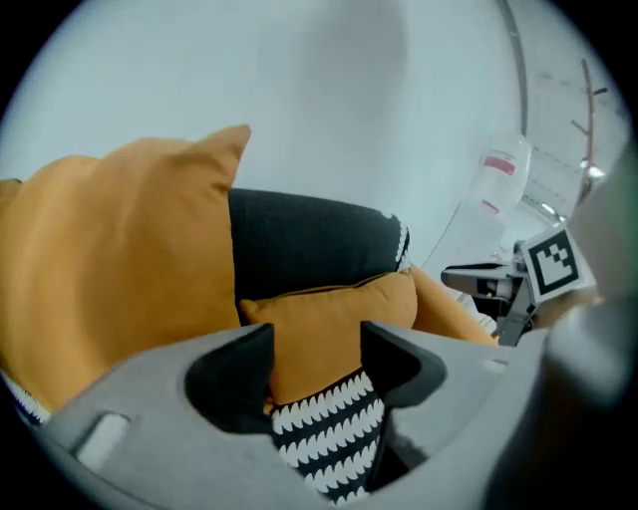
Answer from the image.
Operator: What's the 3D distance pixel (335, 142) to the small orange cushion at (328, 320) (centimeters)? Return JSON.
Robot: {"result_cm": 28.0}
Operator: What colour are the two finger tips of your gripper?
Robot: Black
Operator: Pixel (332, 278) or pixel (265, 191): which one is nearer the camera? Return JSON.
Robot: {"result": "pixel (265, 191)"}
Operator: Check if the small orange cushion at (328, 320) is closer to camera than pixel (380, 179). Return JSON.
Robot: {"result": true}
Operator: Looking at this photo, is pixel (361, 146) farther from the camera than pixel (399, 171)? Return JSON.
Robot: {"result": false}
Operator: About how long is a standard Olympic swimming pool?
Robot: 50 metres
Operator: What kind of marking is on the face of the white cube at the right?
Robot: A black and white square marker
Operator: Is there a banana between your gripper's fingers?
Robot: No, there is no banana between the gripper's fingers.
